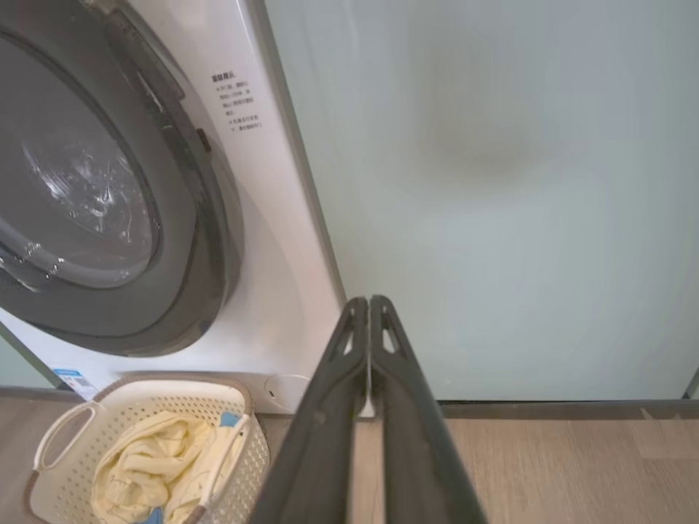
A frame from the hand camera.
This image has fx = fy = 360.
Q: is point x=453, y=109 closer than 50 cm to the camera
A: Yes.
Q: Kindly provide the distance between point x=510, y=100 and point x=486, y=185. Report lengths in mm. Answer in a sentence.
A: Going straight from point x=510, y=100 to point x=486, y=185 covers 71 mm.
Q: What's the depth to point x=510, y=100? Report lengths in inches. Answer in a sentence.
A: The camera is separated from point x=510, y=100 by 10.3 in.
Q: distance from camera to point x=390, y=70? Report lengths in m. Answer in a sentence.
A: The range from the camera to point x=390, y=70 is 0.264 m.
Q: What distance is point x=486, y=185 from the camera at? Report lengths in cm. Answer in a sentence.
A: Point x=486, y=185 has a depth from the camera of 30.5 cm.
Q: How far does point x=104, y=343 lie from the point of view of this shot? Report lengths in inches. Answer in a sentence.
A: Point x=104, y=343 appears at a camera distance of 19.3 in.
